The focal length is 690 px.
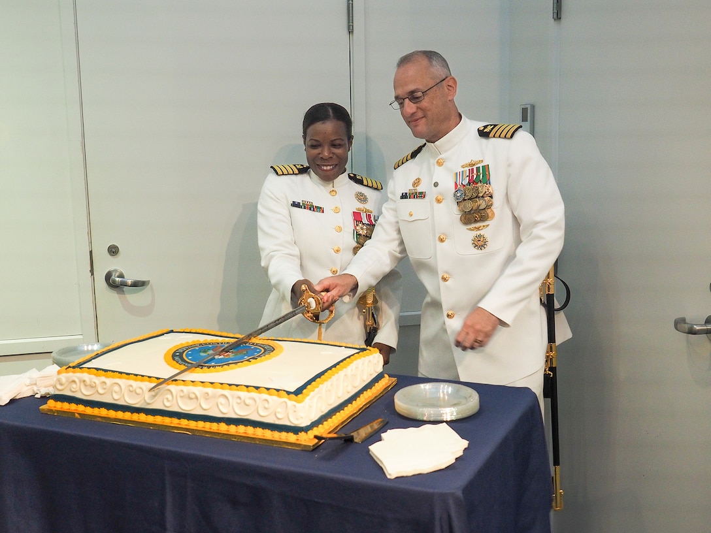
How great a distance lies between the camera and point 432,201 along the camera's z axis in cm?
222

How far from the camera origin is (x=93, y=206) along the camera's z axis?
9.15 ft

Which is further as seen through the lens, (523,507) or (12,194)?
(12,194)

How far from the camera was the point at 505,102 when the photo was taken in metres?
3.09

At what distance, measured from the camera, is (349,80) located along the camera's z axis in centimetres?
296

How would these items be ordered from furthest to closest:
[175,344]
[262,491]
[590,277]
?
[590,277] > [175,344] > [262,491]

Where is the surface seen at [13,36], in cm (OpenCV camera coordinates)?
(-131, -89, 264)

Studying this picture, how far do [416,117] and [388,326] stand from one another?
0.72 metres

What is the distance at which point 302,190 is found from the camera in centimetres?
245

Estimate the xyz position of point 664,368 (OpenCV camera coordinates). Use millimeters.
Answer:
(996, 329, 2209)

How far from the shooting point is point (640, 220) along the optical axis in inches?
90.1

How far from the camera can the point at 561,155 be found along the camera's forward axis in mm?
2717

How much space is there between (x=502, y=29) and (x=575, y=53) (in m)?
0.56

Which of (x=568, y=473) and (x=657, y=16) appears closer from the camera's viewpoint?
(x=657, y=16)

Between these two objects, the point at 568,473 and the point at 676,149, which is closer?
the point at 676,149

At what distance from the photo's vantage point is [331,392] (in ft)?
4.88

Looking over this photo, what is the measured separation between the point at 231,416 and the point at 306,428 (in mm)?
170

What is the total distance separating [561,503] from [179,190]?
6.18 feet

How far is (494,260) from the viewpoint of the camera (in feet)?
6.97

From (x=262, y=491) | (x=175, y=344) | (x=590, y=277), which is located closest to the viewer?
(x=262, y=491)

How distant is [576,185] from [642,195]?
0.37 metres

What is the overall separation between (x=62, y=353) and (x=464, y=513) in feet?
4.14

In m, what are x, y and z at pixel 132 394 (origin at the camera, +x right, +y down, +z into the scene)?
(-0.49, 0.28, 1.52)
